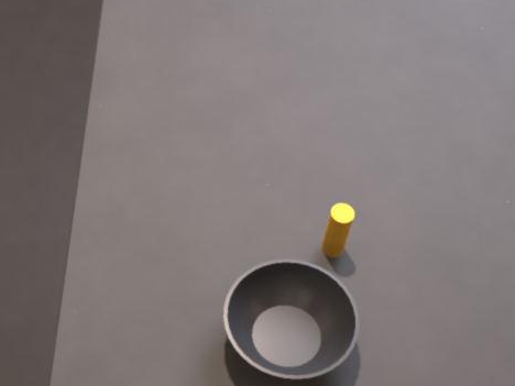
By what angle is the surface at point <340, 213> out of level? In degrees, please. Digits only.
1
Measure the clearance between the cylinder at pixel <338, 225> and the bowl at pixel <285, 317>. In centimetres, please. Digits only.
3.7
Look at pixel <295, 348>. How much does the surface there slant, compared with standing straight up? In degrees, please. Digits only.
90
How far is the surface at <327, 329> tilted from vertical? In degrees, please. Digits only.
49
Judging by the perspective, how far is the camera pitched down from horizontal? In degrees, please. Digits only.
53
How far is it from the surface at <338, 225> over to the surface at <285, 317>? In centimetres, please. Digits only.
8.8
